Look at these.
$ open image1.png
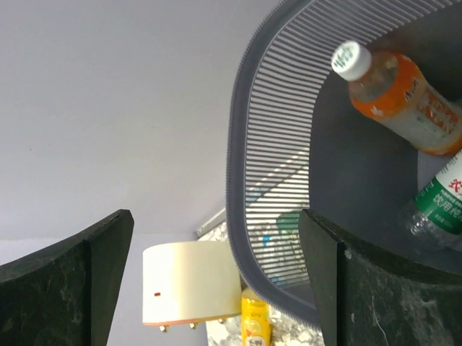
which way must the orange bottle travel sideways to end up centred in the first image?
left
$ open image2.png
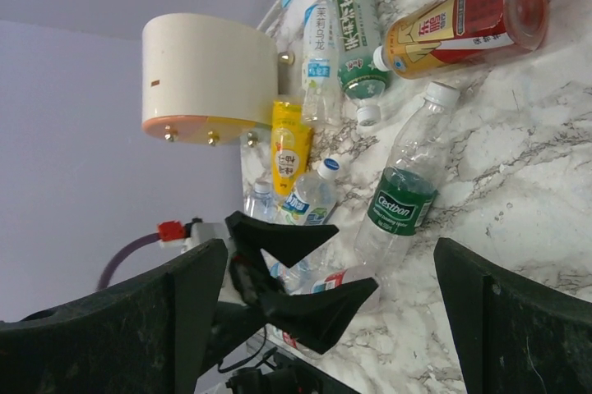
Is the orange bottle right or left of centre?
right
